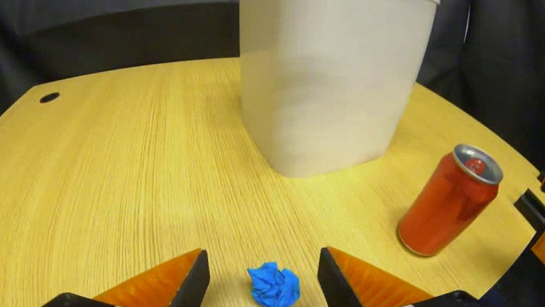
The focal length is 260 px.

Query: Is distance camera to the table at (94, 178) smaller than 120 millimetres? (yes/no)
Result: No.
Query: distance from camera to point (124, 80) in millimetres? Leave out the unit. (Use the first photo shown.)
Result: 506
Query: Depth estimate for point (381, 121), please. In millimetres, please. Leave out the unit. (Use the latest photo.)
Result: 258
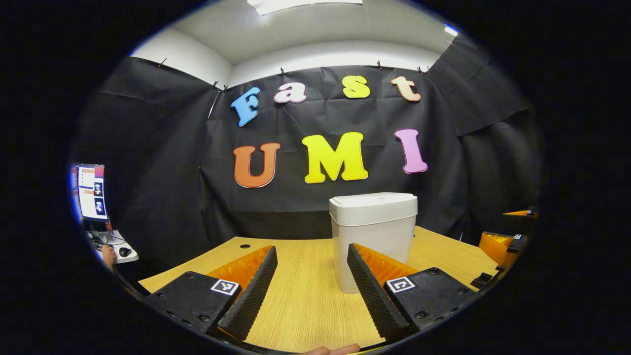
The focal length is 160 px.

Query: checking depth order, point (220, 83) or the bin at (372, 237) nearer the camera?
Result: bin at (372, 237)
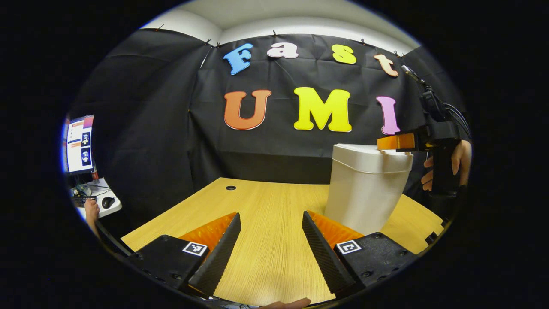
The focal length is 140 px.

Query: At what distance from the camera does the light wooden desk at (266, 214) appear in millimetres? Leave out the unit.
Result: 427
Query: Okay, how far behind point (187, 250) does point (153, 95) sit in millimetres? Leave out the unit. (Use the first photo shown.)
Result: 256
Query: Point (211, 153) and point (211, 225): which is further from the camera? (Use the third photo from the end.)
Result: point (211, 153)
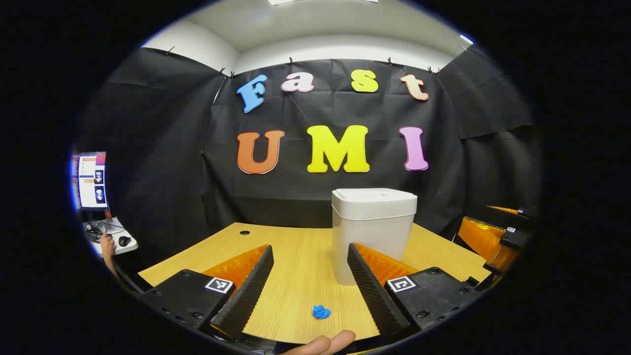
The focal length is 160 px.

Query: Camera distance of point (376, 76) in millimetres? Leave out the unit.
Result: 780
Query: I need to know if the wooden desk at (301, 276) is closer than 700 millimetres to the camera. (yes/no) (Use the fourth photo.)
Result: Yes.
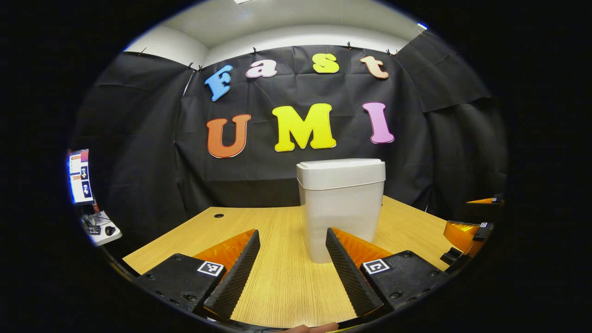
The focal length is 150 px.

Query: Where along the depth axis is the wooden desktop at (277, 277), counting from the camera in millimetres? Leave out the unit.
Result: 252
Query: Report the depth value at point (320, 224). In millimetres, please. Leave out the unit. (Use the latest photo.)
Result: 272
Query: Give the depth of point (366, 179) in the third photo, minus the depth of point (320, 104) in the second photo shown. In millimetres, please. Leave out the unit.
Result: -639
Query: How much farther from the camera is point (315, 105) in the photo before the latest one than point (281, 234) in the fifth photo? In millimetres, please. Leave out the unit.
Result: 337
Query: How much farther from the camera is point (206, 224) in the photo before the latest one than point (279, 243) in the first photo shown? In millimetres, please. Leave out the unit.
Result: 613
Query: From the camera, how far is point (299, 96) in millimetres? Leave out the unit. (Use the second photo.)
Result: 874
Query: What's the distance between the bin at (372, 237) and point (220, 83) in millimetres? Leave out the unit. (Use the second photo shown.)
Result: 1488
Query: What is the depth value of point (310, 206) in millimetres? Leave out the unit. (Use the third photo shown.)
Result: 486
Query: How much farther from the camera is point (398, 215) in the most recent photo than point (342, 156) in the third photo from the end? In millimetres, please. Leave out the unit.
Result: 181
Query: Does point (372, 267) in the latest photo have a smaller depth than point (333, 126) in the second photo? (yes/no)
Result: Yes.
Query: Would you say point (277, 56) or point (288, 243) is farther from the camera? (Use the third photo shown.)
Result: point (277, 56)
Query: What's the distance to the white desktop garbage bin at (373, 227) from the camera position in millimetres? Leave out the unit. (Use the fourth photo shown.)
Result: 290
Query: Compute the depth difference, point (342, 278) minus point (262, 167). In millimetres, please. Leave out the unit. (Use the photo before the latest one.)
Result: -491
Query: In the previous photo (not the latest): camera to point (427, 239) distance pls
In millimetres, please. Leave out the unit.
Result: 525
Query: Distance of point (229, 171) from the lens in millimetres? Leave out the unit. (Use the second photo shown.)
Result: 827
